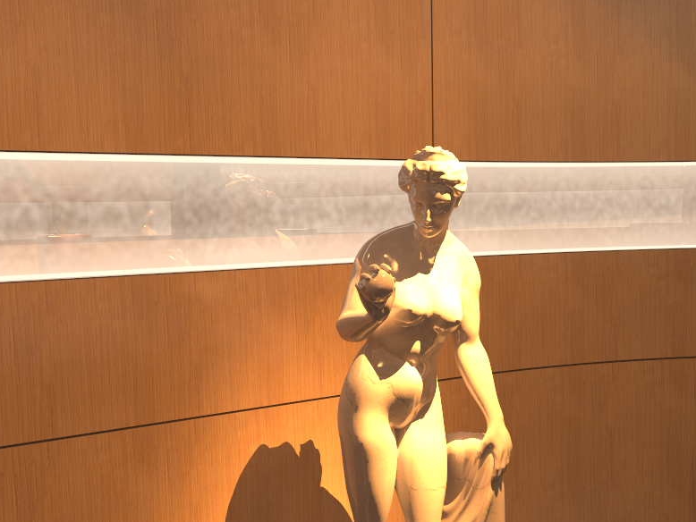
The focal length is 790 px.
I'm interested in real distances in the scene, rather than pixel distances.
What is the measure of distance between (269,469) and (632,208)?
204 cm

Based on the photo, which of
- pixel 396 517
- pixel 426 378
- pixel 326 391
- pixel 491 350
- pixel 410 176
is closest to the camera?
pixel 410 176

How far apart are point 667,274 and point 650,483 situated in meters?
0.99

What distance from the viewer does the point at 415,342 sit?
248 centimetres

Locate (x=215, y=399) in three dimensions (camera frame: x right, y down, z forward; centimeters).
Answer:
(-47, 49, 280)

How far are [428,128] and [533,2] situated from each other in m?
0.78

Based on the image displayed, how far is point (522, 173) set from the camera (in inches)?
138

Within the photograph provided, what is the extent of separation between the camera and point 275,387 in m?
2.93

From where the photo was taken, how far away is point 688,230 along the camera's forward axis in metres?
3.77

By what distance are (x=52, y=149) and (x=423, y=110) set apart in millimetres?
1480

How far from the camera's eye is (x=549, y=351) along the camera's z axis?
11.8 ft

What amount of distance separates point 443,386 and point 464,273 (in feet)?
3.08

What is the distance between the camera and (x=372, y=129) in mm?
3118

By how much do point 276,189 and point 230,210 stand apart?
20cm

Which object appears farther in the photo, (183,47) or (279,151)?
(279,151)

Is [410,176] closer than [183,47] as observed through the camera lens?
Yes

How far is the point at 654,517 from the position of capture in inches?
150

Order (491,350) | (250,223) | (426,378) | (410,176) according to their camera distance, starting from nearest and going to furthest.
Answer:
1. (410,176)
2. (426,378)
3. (250,223)
4. (491,350)

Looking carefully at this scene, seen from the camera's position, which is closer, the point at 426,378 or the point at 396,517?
the point at 426,378

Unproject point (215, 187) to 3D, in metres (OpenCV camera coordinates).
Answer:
(-0.47, -0.26, 2.78)

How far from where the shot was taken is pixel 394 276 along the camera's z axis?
2.46 m

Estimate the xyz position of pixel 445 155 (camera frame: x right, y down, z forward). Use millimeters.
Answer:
(286, -313, 2364)

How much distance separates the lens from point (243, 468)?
2873 millimetres
